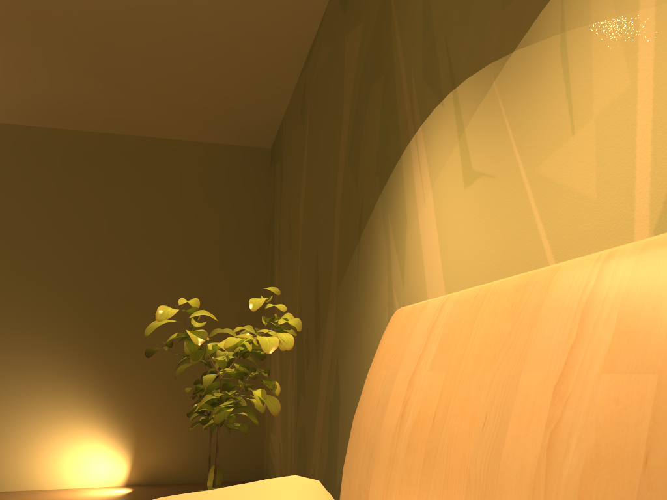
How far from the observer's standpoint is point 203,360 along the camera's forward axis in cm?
180

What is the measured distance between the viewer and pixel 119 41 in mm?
2981

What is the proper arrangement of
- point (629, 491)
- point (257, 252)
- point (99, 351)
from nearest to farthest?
point (629, 491) → point (99, 351) → point (257, 252)

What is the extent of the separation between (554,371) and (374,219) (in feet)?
3.83

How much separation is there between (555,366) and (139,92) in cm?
338

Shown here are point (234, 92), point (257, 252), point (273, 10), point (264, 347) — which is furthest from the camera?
point (257, 252)

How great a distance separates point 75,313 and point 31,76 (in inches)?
59.8

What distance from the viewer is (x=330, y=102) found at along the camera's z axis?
2.51 m

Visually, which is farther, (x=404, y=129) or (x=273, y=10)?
(x=273, y=10)

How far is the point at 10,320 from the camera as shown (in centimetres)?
376

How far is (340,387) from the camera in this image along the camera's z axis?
2.11m

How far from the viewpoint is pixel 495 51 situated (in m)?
1.13

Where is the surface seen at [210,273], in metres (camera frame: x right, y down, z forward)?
(-0.88, 0.17, 4.13)

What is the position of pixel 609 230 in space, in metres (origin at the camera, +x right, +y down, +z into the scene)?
(0.38, -0.03, 0.79)

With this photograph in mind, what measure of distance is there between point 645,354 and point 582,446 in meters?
0.11

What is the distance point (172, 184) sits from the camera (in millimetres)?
4185

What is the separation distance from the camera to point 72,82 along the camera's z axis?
11.2 feet

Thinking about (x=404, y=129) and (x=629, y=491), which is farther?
(x=404, y=129)

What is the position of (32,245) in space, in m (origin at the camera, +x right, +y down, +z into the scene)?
(-2.02, -0.03, 3.88)

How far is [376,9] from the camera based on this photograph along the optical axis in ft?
6.29

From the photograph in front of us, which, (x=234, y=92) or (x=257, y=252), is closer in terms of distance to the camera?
(x=234, y=92)

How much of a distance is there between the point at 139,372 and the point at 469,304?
132 inches

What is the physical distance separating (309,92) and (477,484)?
2.54 meters
